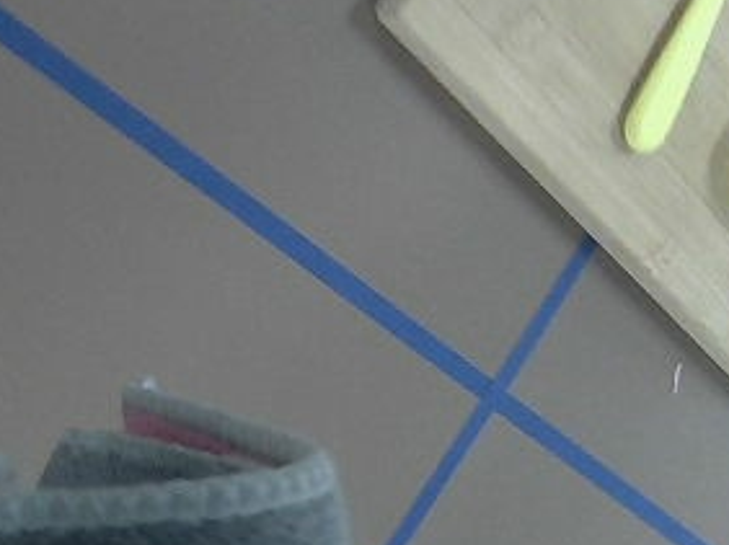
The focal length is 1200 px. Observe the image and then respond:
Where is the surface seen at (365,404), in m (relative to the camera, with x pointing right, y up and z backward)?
(0.000, -0.055, -0.500)

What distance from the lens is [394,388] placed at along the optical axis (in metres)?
0.507

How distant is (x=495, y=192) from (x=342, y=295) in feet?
0.267

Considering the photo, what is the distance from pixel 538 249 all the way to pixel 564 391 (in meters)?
0.072

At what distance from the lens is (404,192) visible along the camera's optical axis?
1.601 ft

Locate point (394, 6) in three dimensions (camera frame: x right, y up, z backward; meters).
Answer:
(0.010, 0.098, -0.455)

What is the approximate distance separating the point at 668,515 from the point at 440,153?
9.59 inches

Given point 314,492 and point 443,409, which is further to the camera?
point 443,409

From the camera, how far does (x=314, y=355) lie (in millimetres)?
480

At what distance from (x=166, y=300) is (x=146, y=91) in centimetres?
7.7

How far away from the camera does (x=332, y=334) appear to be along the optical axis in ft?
1.584

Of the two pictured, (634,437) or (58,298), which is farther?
(634,437)

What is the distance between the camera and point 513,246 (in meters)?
0.526

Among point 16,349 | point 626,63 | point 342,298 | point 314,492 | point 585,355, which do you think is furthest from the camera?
point 585,355

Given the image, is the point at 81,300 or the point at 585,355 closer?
the point at 81,300

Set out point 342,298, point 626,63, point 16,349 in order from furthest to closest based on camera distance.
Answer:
1. point 626,63
2. point 342,298
3. point 16,349

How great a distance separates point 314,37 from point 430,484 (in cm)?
20.2

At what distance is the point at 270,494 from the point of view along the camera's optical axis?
0.151m

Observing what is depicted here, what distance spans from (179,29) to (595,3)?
0.582 ft

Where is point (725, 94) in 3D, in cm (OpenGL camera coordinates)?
(15.5, 7.7, -55.6)

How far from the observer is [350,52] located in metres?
0.460

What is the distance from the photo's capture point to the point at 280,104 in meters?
0.448

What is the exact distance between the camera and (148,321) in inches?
17.17
